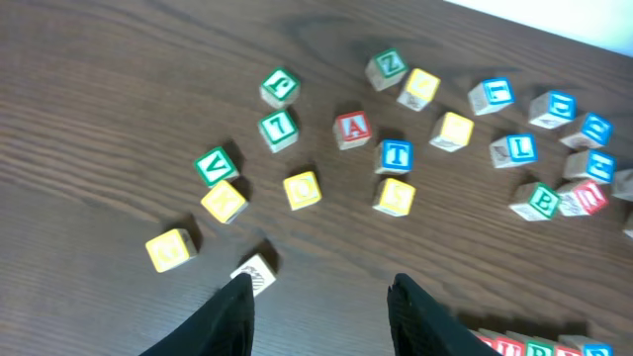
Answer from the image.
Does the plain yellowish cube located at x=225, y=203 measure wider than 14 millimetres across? Yes.
